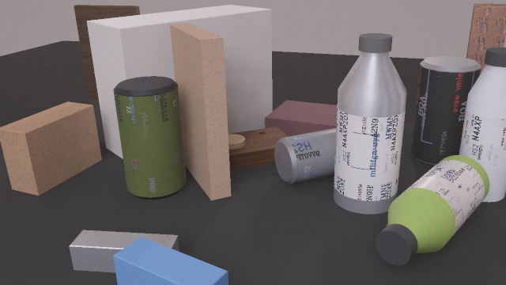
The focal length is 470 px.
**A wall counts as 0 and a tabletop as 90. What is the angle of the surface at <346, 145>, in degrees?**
0

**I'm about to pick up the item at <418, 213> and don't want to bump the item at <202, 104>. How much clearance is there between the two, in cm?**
16.9

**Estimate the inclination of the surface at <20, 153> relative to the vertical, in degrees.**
0

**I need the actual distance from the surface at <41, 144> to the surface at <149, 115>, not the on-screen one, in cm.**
14.1

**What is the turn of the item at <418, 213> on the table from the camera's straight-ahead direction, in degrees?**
42

